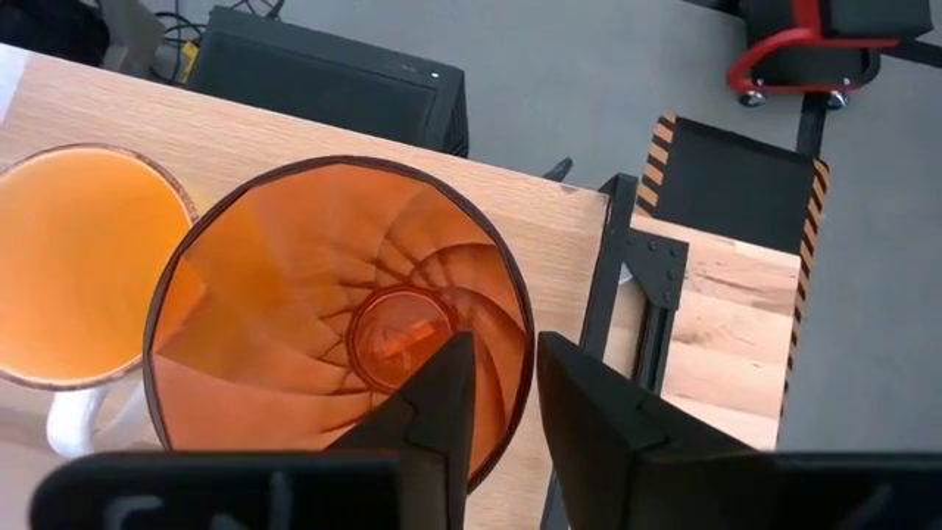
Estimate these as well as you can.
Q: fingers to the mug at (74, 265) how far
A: 0.164 metres
